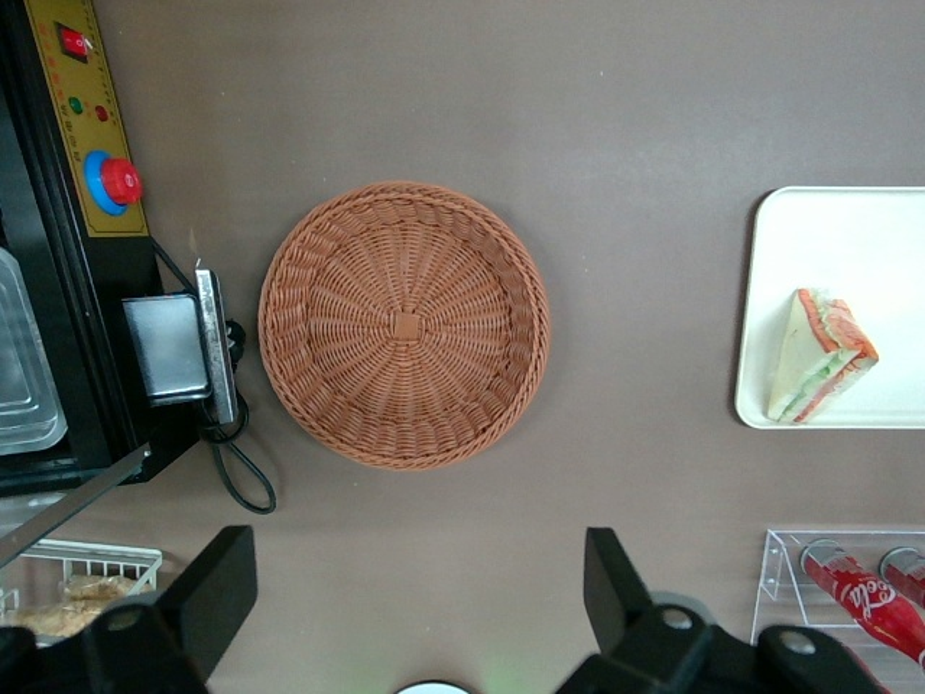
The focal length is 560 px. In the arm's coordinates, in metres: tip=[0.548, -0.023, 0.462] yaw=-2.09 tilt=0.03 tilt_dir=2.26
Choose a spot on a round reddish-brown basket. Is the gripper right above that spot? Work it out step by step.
Round reddish-brown basket: at (406, 310)
Where the gripper would land: (456, 325)
Gap right in the image: about -0.052 m
Gap up in the image: about 0.017 m
Image right, in the arm's axes = (cos(yaw), sin(yaw)) = (cos(-2.09), sin(-2.09)) = (-0.496, -0.868)
Image up, in the arm's axes = (-sin(yaw), cos(yaw)) = (0.868, -0.496)
Move = gap right * image right + gap up * image up = -0.052 * (-0.496, -0.868) + 0.017 * (0.868, -0.496) = (0.041, 0.037) m
Target = tip + move = (0.548, -0.023) + (0.041, 0.037) = (0.589, 0.014) m
Distance to move = sqrt(0.041^2 + 0.037^2) = 0.055 m
Lined up (within 0.02 m)? 0.055 >= 0.02, so no
